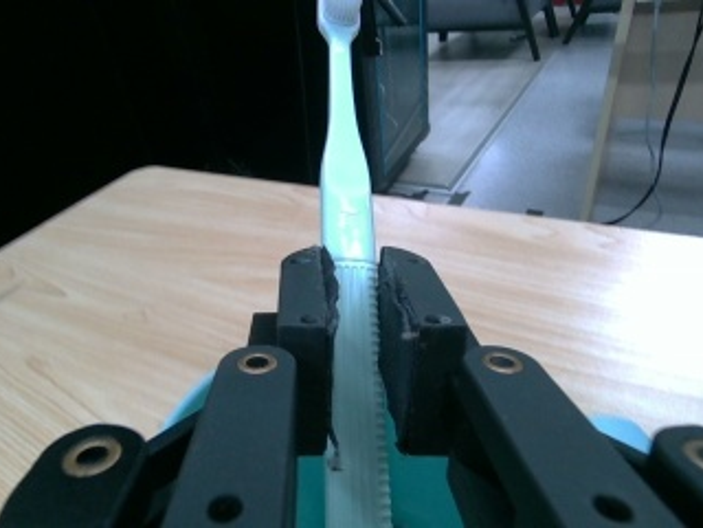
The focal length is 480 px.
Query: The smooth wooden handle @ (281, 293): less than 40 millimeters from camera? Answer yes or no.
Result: I don't see any smooth wooden handle in this image.
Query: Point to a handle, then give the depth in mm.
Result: (354, 331), 100 millimeters
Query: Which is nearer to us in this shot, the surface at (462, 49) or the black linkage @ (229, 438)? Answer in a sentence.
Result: The black linkage @ (229, 438) sits closer.
